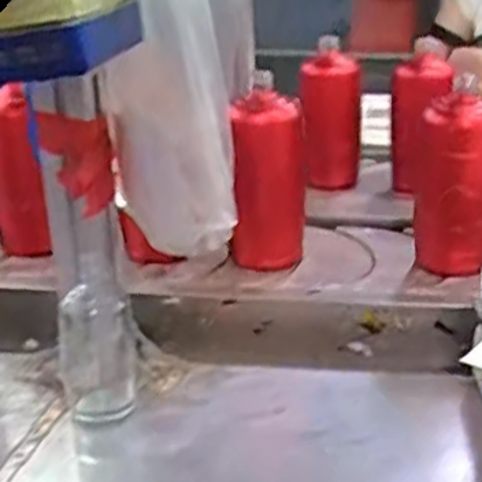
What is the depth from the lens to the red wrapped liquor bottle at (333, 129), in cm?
112.3
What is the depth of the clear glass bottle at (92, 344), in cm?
62.8
